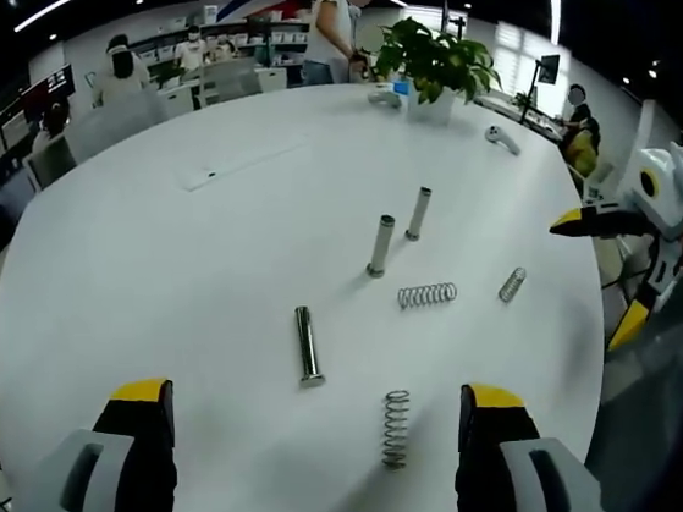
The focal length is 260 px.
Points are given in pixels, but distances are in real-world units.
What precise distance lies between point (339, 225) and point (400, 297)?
0.106 m

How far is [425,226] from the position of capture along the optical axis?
287mm

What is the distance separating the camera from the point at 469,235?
28.6cm

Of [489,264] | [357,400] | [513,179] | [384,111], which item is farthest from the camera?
[384,111]

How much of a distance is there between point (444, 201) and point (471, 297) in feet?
0.543

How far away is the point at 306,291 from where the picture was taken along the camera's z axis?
21.0cm

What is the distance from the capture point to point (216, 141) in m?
0.460

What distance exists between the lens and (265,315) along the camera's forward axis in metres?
0.190

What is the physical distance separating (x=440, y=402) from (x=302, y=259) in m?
0.168

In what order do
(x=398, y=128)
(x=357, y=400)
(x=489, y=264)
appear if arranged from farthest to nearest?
(x=398, y=128) > (x=489, y=264) > (x=357, y=400)

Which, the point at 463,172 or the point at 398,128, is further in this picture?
the point at 398,128

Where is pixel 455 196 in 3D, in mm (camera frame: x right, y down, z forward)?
(170, -90, 352)

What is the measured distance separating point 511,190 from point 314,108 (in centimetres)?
57.7

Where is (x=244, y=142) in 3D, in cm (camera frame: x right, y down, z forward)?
(-18.5, -22.6, 44.8)

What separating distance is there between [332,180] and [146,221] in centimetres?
26.1

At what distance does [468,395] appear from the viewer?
88 millimetres

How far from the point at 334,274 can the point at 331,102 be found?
0.754m

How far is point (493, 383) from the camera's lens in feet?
0.522

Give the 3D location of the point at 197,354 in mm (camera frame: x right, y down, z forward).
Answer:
(-105, 73, 159)

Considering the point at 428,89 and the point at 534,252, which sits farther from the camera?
the point at 428,89

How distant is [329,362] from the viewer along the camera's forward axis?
6.64 inches

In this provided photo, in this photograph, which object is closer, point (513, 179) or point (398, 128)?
point (513, 179)

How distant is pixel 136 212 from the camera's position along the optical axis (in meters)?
0.278
